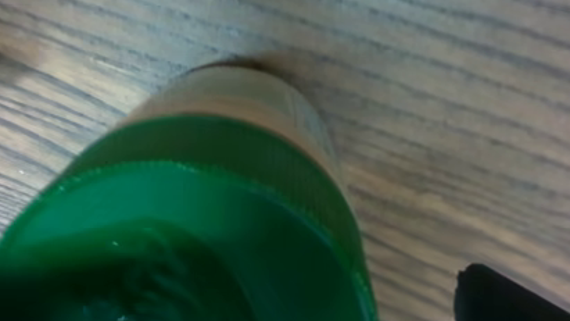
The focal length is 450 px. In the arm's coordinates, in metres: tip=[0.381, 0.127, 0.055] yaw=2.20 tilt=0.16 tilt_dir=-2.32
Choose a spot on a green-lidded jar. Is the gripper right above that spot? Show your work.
Green-lidded jar: at (179, 261)
Going straight down, the gripper lands at: (263, 175)
Error right in the image ≈ -0.010 m
Error up in the image ≈ 0.022 m (measured in the arm's xy plane; from this camera angle, the point appears below the landing spot)
Image right, in the arm's axes = (cos(yaw), sin(yaw)) = (cos(2.20), sin(2.20)) = (-0.589, 0.808)
Image up, in the arm's axes = (-sin(yaw), cos(yaw)) = (-0.808, -0.589)
Move = error right × image right + error up × image up = -0.010 × (-0.589, 0.808) + 0.022 × (-0.808, -0.589) = (-0.012, -0.021) m
New position = tip + move = (0.381, 0.127) + (-0.012, -0.021) = (0.369, 0.106) m
Distance to move = √((-0.012)² + (-0.021)²) = 0.024 m
Lined up (within 0.02 m)? 0.024 ≥ 0.02, so no
